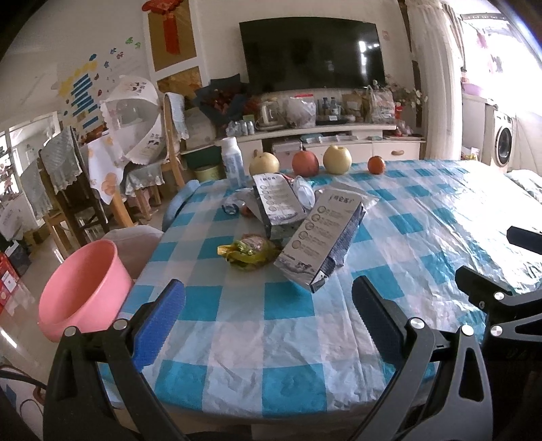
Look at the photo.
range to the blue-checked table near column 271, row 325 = 7.9 inches
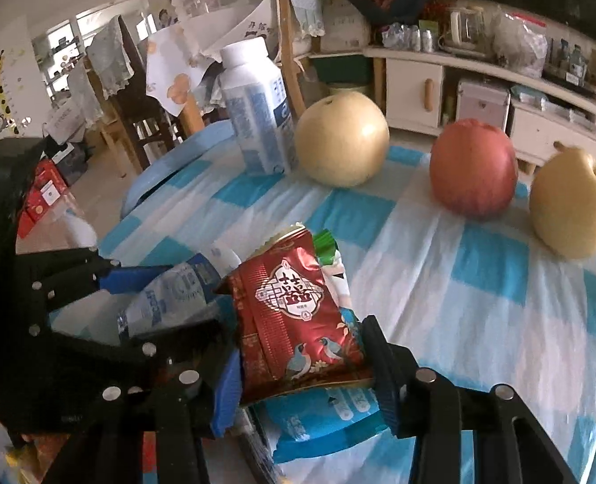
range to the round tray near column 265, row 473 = 3.5 inches
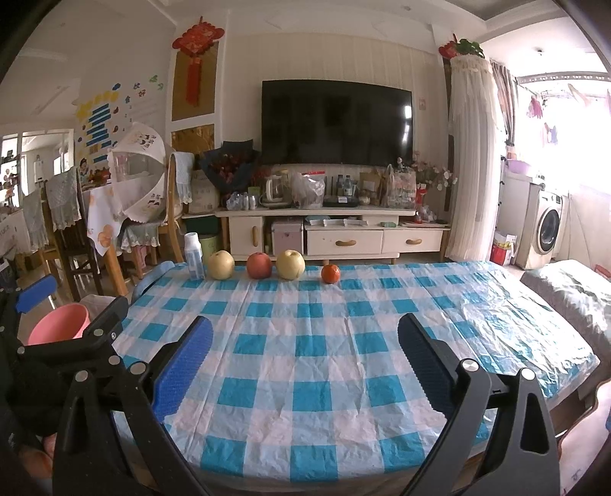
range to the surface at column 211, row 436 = 8.6 inches
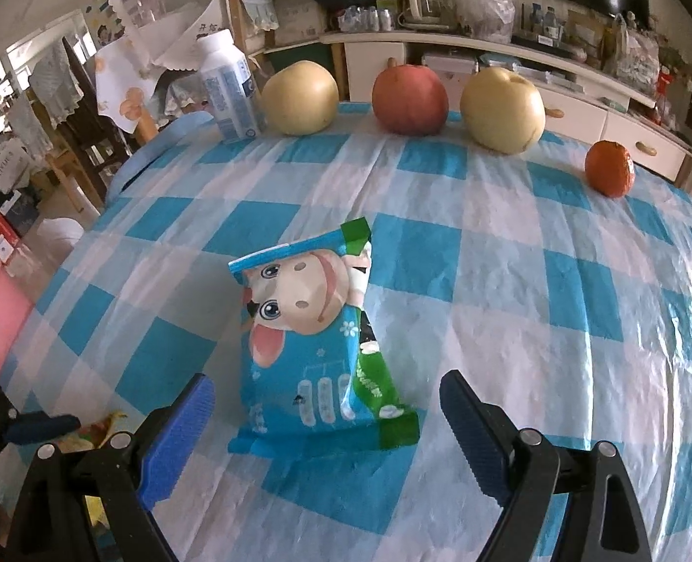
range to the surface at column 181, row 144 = 13.6 inches
